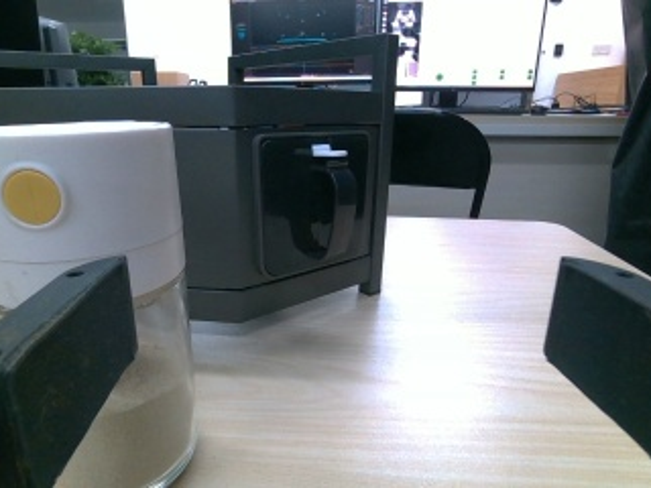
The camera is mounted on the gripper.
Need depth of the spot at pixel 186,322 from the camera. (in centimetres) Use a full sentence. Relative to the camera, the spot at pixel 186,322 sits at a depth of 13 centimetres.
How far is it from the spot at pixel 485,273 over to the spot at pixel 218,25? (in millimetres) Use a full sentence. The estimated distance from the spot at pixel 218,25 to the spot at pixel 485,273 is 3662 millimetres.
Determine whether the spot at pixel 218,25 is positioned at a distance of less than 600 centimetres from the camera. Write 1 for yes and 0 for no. 1
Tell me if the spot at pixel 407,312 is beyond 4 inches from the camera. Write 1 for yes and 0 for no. 1
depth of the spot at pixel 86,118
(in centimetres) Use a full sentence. The distance from the camera to the spot at pixel 86,118 is 20 centimetres.
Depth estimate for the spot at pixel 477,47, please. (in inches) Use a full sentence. Relative to the camera, the spot at pixel 477,47 sits at a depth of 68 inches.
